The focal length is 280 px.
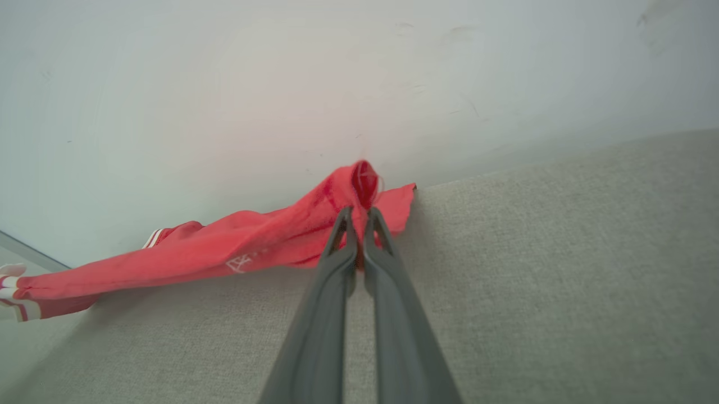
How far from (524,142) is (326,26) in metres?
0.295

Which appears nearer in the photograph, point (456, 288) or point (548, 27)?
point (456, 288)

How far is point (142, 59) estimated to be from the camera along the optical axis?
350 mm

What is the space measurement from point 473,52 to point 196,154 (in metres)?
0.419

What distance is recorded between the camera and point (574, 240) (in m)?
0.167

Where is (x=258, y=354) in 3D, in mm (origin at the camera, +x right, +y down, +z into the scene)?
(-71, 109, 190)

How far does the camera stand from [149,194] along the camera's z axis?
1.618ft

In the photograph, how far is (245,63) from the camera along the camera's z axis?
1.128 feet

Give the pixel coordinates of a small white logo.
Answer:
[240,262]

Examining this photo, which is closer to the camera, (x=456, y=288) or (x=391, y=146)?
(x=456, y=288)

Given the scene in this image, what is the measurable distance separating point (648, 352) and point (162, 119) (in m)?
0.545

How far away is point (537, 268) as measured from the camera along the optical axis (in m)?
0.163

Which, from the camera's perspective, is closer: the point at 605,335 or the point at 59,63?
the point at 605,335

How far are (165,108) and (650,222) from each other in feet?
1.740

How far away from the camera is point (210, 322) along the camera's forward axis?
234 mm

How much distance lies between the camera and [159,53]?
34.4 centimetres

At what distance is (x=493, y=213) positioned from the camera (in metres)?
0.206

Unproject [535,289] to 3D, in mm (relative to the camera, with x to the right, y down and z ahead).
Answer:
(101, 52, 154)
